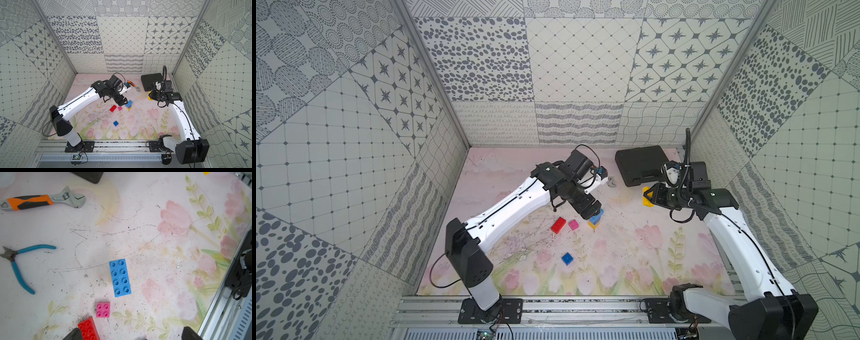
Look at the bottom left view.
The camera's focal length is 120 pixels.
> Does the light blue oblong brick located at 120,277 measure less than 4.6 centimeters from side to side?
Options: Yes | No
Yes
> I need the width of the pink brick located at 103,309.
Options: 6.1 centimeters | 3.2 centimeters
3.2 centimeters
> What's your best estimate of how long the light blue oblong brick located at 120,277 is?
Options: 11.2 centimeters | 6.3 centimeters
6.3 centimeters
